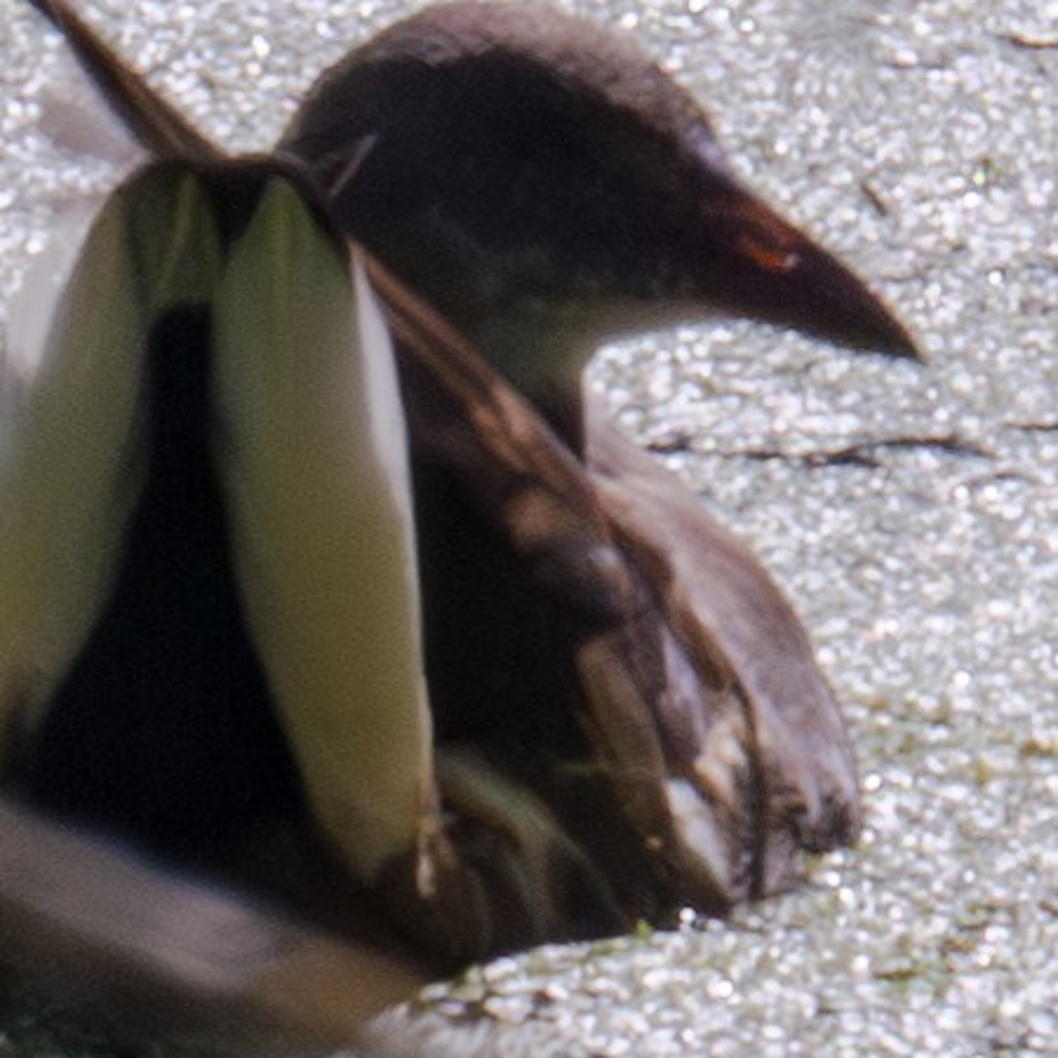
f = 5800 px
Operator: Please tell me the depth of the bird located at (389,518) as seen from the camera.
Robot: Around 58.4 cm.
